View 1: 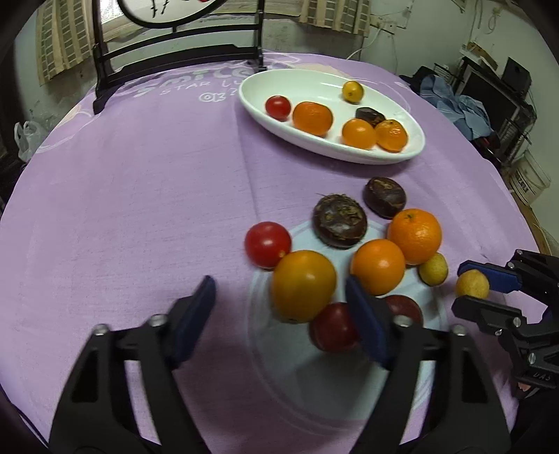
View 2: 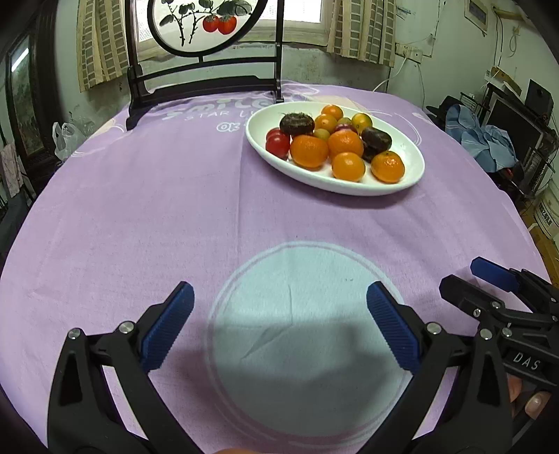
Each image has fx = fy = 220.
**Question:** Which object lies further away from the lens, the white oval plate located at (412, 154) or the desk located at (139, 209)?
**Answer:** the white oval plate

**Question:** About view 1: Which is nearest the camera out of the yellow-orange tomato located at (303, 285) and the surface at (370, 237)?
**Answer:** the yellow-orange tomato located at (303, 285)

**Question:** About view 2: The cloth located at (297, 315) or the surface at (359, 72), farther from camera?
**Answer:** the surface at (359, 72)

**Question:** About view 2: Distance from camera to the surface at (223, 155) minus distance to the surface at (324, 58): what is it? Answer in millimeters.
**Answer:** -555 mm

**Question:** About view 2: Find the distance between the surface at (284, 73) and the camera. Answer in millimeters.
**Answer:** 883 mm

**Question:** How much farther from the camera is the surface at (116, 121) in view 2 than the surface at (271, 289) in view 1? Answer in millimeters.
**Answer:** 256 mm

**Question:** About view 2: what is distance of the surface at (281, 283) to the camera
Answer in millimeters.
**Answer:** 159 mm

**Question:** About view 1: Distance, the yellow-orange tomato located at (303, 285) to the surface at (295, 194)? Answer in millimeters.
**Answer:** 90 mm

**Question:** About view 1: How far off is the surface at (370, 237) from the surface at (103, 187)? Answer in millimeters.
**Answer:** 250 mm

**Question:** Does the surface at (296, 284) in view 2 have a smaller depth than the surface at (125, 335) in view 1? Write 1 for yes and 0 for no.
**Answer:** 0

